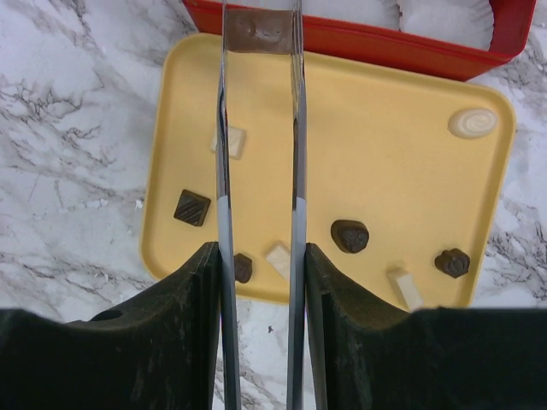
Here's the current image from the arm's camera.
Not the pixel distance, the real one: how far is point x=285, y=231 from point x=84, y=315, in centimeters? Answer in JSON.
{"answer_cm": 21.0}
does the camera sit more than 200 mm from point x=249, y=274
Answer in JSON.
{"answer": true}
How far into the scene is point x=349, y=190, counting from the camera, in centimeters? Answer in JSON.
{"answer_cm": 30.5}
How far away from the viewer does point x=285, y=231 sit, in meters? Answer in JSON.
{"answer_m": 0.309}
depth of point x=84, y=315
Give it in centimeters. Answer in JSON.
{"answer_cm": 32.0}
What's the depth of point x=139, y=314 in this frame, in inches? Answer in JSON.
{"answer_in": 2.9}
